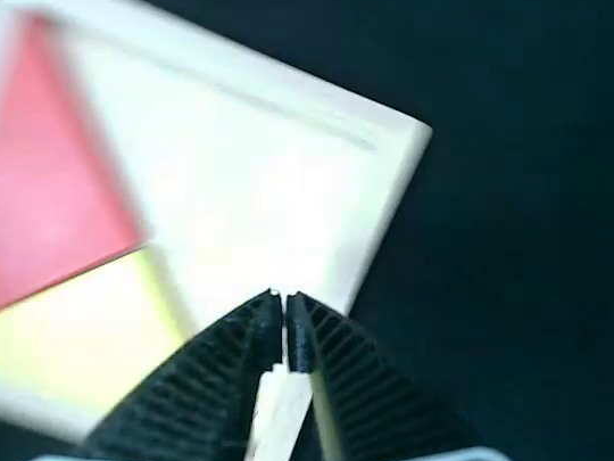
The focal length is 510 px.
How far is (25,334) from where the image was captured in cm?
16.0

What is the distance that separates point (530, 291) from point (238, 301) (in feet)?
0.297

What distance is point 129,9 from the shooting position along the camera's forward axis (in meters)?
0.144

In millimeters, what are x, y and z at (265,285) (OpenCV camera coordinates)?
(-13, 17, 157)

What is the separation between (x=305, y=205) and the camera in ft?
0.501

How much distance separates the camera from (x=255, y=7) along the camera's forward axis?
144 mm

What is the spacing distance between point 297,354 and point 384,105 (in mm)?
76

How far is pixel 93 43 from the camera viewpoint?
145 millimetres

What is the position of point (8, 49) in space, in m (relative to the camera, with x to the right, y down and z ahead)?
(-0.082, -0.050, 0.145)

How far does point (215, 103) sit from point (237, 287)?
0.055 meters

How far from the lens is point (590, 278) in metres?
0.158

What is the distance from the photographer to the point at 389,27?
0.145 m

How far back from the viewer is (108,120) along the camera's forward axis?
0.149 meters

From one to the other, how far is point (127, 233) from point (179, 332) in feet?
0.112

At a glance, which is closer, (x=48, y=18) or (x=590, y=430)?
(x=48, y=18)

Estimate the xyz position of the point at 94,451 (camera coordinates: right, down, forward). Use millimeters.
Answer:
(-33, 34, 81)

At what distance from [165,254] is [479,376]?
10.6 cm

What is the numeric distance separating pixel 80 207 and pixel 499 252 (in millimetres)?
126

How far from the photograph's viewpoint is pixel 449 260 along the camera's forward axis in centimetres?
15.7
